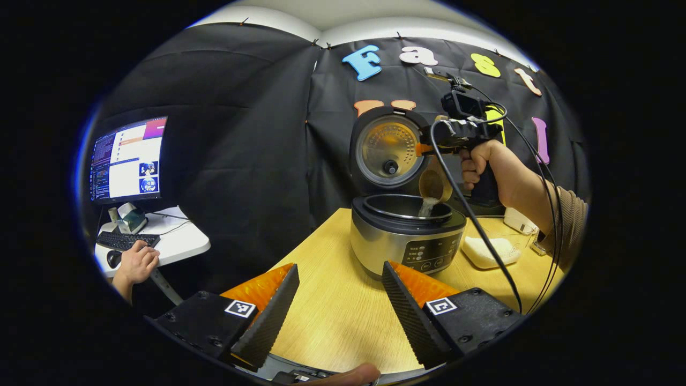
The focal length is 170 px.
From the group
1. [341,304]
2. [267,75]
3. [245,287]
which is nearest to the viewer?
[245,287]

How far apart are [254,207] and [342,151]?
0.506 meters

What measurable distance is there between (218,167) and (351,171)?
1.838 ft

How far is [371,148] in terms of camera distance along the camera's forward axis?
1.240 feet

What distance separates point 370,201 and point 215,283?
0.870m

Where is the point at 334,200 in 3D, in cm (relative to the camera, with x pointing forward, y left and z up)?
(86.8, 4.0, -3.2)

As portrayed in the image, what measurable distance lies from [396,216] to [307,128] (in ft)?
2.538

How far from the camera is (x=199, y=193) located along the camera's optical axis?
505 millimetres

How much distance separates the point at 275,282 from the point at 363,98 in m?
0.918

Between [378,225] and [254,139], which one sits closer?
[378,225]

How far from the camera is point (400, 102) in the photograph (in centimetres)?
66.9

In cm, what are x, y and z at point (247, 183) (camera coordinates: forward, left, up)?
(65.9, 41.3, 5.8)

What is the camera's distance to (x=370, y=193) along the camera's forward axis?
41.3cm

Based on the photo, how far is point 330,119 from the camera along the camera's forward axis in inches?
30.85

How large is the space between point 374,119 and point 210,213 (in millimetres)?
715

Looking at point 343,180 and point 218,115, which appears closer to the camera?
point 218,115

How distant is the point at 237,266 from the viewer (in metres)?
0.645

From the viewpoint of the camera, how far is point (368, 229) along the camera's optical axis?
25.3 centimetres

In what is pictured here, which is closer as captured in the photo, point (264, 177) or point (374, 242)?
point (374, 242)

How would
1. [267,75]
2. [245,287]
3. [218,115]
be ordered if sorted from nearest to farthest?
[245,287], [218,115], [267,75]

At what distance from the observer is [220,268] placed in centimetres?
58.3

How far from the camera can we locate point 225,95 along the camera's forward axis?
0.481 metres

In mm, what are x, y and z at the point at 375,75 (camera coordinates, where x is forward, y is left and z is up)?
(694, -179, 738)
